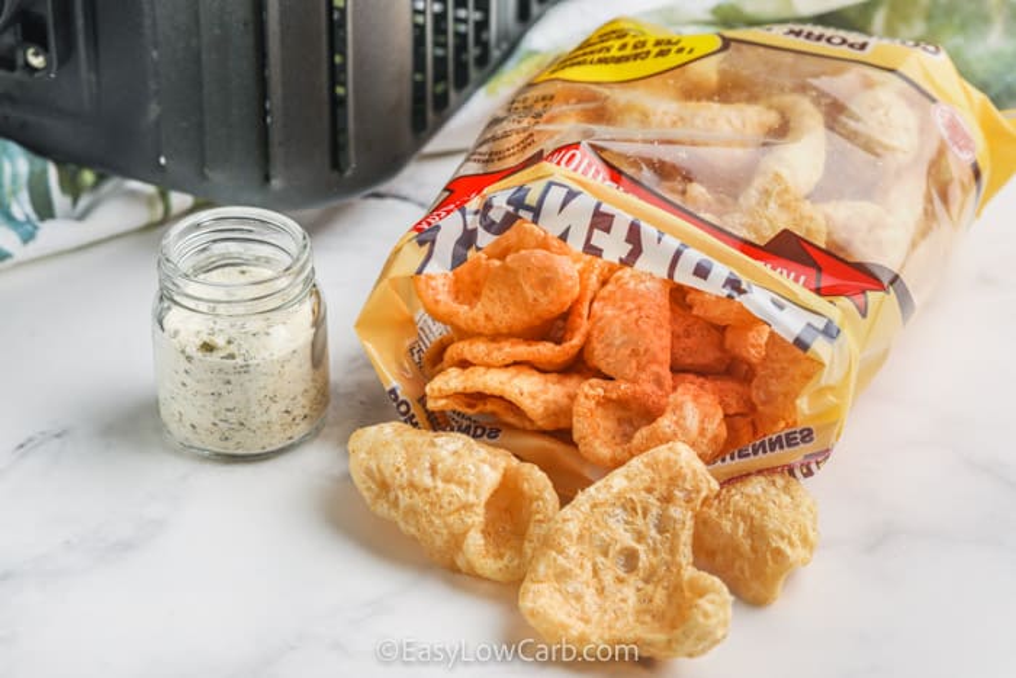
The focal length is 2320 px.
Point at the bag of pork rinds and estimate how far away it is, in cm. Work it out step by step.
Pixel: (688, 246)
Endpoints: (381, 373), (1002, 118)
Size in the image = √((1002 - 381)² + (373 - 118)²) = 671 px
Real size ≈ 21.2 cm
Depth = focal length · real size / size in the image = 2320 · 21.2 / 671 = 73.3 cm
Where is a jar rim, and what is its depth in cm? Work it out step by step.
Pixel: (238, 233)
Endpoints: (158, 260), (309, 259)
Size in the image = √((309 - 158)² + (260 - 259)²) = 151 px
Real size ≈ 4.7 cm
Depth = focal length · real size / size in the image = 2320 · 4.7 / 151 = 72.2 cm
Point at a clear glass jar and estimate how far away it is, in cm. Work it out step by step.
Pixel: (240, 336)
Endpoints: (231, 208), (246, 458)
Size in the image = √((246 - 231)² + (458 - 208)²) = 250 px
Real size ≈ 7.8 cm
Depth = focal length · real size / size in the image = 2320 · 7.8 / 250 = 72.4 cm
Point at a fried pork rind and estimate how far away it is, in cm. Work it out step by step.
Pixel: (630, 562)
Endpoints: (584, 643), (694, 452)
Size in the image = √((694 - 584)² + (643 - 452)²) = 220 px
Real size ≈ 6.4 cm
Depth = focal length · real size / size in the image = 2320 · 6.4 / 220 = 67.5 cm
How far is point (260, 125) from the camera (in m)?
0.80
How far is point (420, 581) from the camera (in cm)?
69.5
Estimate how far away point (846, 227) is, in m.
0.73
